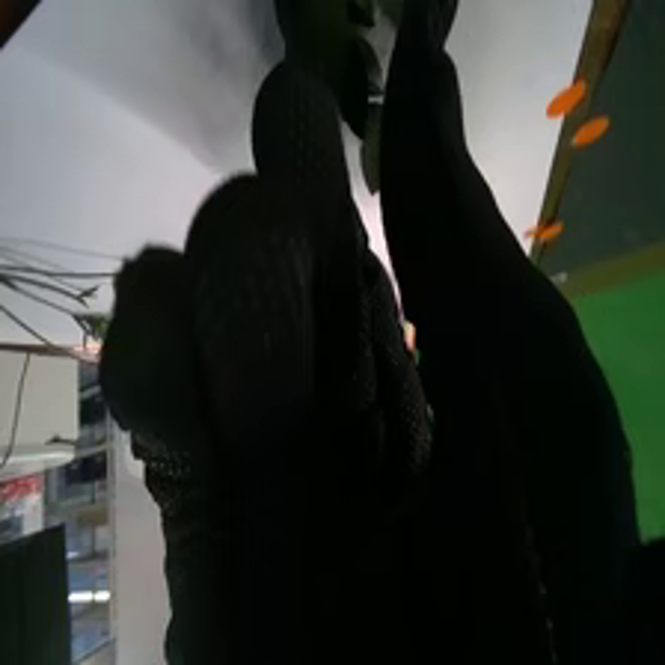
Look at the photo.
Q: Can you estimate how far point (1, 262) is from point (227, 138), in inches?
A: 4 inches
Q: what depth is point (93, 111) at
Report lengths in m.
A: 0.09 meters
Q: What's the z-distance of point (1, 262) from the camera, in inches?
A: 6 inches
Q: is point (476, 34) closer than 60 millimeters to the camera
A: no
